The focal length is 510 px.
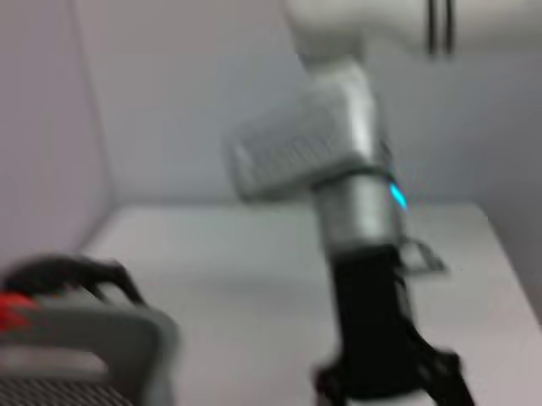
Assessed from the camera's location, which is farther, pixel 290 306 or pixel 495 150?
pixel 495 150

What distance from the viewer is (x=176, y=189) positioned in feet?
2.865

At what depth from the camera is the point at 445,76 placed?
732 millimetres

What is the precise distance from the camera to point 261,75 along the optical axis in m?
0.766

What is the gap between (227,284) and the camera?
2.263 ft

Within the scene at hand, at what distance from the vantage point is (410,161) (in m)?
0.796

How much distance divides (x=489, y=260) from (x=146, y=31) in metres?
0.578

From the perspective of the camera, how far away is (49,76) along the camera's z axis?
66.7 centimetres

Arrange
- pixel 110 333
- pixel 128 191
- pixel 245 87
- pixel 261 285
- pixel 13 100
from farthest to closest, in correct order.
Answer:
pixel 128 191, pixel 245 87, pixel 261 285, pixel 13 100, pixel 110 333

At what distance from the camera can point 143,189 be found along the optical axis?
0.881m

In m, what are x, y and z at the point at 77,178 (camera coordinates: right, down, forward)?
(-0.266, -0.040, 0.735)

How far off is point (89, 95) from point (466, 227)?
1.956 ft

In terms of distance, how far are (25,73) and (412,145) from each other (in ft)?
1.761

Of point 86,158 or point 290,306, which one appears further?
point 86,158

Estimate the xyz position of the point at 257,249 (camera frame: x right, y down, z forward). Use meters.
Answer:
(-0.013, 0.064, 0.763)

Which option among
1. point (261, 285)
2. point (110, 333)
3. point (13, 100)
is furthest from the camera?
point (261, 285)

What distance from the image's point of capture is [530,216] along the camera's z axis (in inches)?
31.96

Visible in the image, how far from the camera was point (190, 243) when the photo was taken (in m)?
0.796

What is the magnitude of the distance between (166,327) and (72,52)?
544 millimetres

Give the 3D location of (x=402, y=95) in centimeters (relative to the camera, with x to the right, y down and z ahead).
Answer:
(19.9, -16.1, 75.2)

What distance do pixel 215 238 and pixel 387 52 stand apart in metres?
0.372

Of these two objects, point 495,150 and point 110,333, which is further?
point 495,150

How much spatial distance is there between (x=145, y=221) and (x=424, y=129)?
474mm
